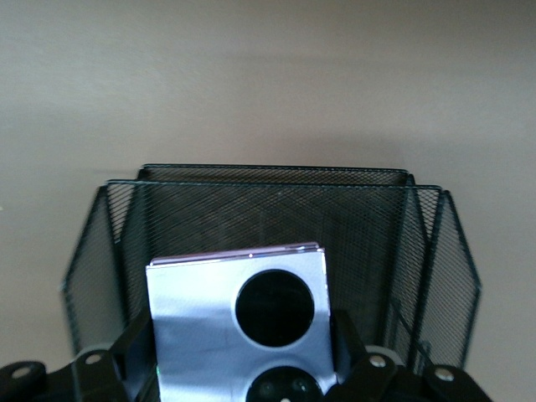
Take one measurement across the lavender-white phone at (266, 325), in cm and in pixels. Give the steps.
Real size ~ 7.4 cm
Opposite edges: (155, 336), (329, 319)
Size in the image = sqrt((329 - 155)**2 + (336 - 319)**2) = 175 px
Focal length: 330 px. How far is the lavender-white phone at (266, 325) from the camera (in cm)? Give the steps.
Depth = focal length * real size / size in the image = 330 * 7.4 / 175 = 14.0 cm
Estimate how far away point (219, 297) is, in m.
0.14
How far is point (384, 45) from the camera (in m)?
0.27
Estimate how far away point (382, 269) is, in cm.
32.4
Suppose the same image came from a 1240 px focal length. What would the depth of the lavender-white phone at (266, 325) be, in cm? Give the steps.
Depth = focal length * real size / size in the image = 1240 * 7.4 / 175 = 52.4 cm
